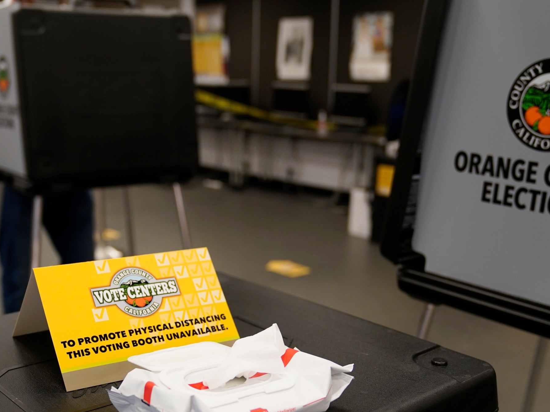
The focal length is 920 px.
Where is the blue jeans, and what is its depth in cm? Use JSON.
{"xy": [59, 229], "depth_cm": 309.1}
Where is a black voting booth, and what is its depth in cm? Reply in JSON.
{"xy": [87, 106], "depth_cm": 248.8}
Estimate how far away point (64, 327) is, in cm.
150.0
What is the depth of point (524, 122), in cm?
181.8
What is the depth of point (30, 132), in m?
2.434
